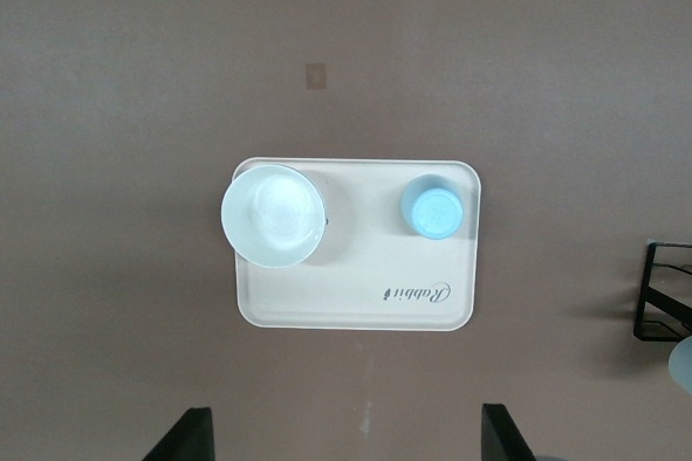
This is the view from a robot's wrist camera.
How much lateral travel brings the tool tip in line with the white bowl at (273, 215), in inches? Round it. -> 5 to the left
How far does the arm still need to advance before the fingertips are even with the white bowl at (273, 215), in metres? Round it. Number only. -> 0.40
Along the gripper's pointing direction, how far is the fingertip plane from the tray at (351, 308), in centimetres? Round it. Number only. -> 43
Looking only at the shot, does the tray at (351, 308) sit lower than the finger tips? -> No
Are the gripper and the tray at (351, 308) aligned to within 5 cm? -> No
